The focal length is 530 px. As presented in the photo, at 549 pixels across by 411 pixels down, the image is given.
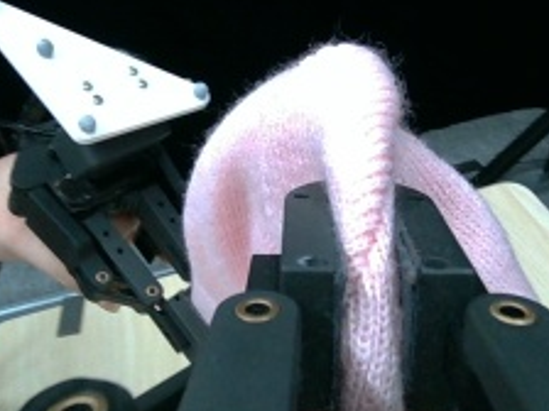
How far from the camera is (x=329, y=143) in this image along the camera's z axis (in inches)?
4.22

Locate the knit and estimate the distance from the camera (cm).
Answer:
(368, 260), 8.8 cm

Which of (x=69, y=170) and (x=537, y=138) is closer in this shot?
(x=69, y=170)

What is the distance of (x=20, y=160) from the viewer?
0.234 metres

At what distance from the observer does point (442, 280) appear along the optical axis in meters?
0.077

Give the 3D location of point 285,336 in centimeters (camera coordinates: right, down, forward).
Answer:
(0.1, 1.6, 6.7)

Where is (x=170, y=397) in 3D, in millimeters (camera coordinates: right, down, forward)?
(-13, 24, 68)

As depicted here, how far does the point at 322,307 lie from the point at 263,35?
3.346ft

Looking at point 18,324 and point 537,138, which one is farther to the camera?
point 537,138

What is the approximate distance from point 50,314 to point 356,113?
512mm

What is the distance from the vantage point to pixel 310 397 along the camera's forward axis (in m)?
0.084

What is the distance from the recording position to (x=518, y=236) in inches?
21.60

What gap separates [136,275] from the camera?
9.37 inches

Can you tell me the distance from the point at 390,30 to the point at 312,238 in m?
1.117

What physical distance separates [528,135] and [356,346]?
1.438m

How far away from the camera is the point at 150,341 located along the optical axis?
0.508m

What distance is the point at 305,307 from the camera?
8.0cm
